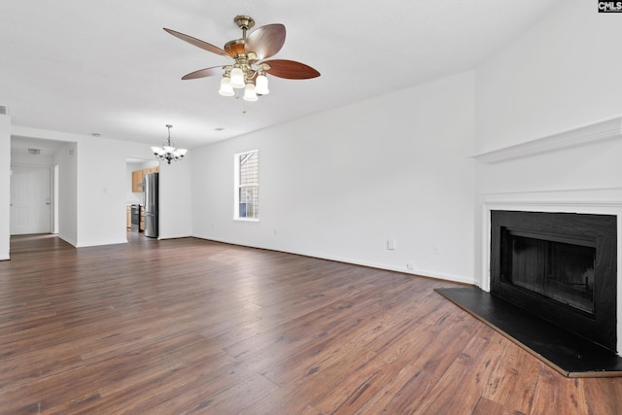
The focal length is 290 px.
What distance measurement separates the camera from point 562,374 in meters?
1.70

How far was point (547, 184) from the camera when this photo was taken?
246 centimetres

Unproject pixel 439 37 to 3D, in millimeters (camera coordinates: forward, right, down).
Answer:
(2773, 1214, -1604)

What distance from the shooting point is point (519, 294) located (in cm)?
273

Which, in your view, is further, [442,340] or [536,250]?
[536,250]

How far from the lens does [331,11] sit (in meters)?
2.38

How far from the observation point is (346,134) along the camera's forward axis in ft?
15.4

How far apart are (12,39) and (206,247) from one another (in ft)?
15.0

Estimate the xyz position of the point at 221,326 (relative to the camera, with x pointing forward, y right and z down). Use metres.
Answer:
(2.35, -0.72, 0.95)

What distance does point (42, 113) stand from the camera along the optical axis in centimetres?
503

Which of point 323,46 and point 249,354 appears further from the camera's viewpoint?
point 323,46

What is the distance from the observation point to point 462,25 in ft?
8.54

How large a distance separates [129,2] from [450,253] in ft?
13.2

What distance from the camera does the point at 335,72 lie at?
138 inches

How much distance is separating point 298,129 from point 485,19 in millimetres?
3414

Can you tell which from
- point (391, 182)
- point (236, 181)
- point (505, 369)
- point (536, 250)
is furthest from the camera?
point (236, 181)

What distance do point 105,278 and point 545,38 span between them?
17.7 ft

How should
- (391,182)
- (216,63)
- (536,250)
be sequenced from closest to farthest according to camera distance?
(536,250), (216,63), (391,182)

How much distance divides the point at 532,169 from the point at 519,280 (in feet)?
3.51

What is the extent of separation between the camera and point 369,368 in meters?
1.76

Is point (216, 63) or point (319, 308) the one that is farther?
point (216, 63)

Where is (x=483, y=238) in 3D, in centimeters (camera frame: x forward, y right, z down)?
(323, 189, 34)

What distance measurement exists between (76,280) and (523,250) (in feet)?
16.8
